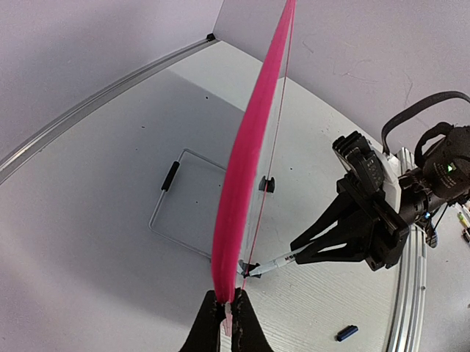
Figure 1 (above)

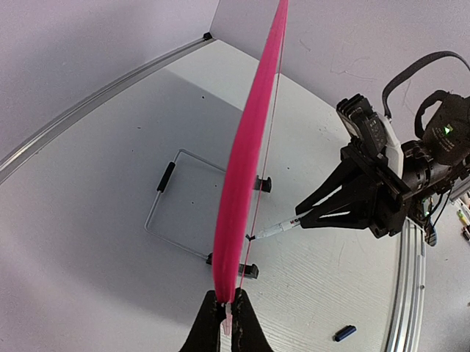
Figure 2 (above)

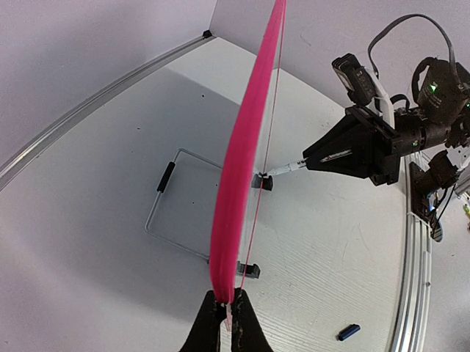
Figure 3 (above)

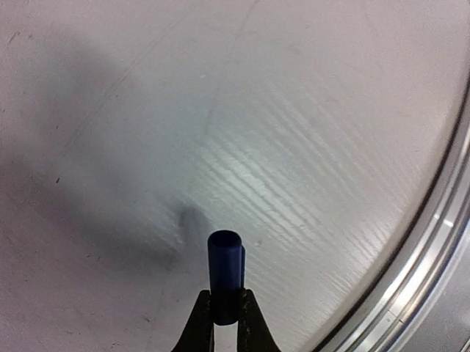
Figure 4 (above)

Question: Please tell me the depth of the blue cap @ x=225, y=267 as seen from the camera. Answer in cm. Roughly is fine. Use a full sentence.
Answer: From where the picture was taken, the blue cap @ x=225, y=267 is about 8 cm away.

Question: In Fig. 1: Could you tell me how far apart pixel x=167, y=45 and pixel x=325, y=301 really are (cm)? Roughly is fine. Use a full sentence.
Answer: Going straight from pixel x=167, y=45 to pixel x=325, y=301 covers 69 cm.

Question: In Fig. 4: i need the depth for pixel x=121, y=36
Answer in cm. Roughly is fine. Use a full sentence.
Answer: In camera coordinates, pixel x=121, y=36 has a depth of 9 cm.

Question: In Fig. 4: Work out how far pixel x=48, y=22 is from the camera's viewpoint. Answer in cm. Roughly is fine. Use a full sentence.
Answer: Pixel x=48, y=22 lies at roughly 8 cm from the camera.

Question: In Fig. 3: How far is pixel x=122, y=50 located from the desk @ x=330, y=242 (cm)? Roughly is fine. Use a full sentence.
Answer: A straight line from pixel x=122, y=50 to the desk @ x=330, y=242 would be 58 cm long.

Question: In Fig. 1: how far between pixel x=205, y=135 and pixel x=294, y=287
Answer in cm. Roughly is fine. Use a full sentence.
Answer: The 3D distance between pixel x=205, y=135 and pixel x=294, y=287 comes to 31 cm.

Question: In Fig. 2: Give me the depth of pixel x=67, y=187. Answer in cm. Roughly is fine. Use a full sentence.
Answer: The camera sees pixel x=67, y=187 at a depth of 33 cm.

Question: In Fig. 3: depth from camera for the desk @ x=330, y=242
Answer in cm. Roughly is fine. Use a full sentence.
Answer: The desk @ x=330, y=242 appears at a camera distance of 41 cm.

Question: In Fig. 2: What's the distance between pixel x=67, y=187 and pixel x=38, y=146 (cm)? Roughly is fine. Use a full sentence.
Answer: A string stretched from pixel x=67, y=187 to pixel x=38, y=146 would measure 11 cm.

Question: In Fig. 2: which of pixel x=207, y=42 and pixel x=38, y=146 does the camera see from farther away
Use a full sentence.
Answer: Of pixel x=207, y=42 and pixel x=38, y=146, the more distant from the viewpoint is pixel x=207, y=42.

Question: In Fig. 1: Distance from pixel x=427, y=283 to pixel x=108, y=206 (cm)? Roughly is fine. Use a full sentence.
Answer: In the real scene, pixel x=108, y=206 and pixel x=427, y=283 are separated by 69 cm, point to point.

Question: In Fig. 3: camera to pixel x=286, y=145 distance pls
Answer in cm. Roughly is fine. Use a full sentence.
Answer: Pixel x=286, y=145 has a depth from the camera of 51 cm.

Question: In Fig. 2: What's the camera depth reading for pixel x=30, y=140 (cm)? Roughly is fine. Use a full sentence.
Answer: The distance between the lens and pixel x=30, y=140 is 35 cm.

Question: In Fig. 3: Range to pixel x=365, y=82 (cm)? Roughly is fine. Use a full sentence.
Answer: The distance from the camera to pixel x=365, y=82 is 23 cm.

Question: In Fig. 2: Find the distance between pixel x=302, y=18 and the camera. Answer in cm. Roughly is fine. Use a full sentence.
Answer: The depth of pixel x=302, y=18 is 61 cm.

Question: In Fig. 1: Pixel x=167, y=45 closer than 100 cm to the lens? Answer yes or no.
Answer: yes

